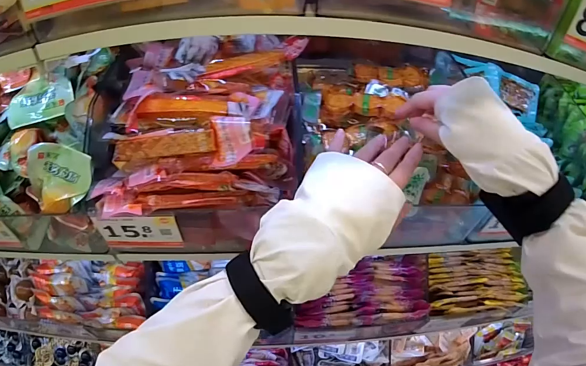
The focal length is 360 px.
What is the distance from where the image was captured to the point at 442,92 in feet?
0.951

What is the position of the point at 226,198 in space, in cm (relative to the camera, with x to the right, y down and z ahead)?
(-6.1, 1.4, 32.5)

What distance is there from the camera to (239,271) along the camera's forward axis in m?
0.263

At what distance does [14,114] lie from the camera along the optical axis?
30.3 cm

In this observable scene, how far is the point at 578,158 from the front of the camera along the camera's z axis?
0.432 m

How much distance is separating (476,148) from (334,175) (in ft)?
0.394

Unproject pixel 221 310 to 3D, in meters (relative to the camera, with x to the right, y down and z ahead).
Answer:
(-0.053, 0.094, 0.251)

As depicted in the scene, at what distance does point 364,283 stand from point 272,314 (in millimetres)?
294

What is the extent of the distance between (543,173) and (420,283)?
33.3 centimetres

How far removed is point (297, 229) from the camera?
25.2 cm

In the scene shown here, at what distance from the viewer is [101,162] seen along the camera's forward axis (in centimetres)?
34.8

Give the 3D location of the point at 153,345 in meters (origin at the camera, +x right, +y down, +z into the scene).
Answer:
(-0.111, 0.127, 0.250)

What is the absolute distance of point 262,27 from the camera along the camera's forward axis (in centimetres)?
41.0

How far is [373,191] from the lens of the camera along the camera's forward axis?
0.930 feet

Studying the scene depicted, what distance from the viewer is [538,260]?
246mm

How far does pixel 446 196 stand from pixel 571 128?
31.1cm
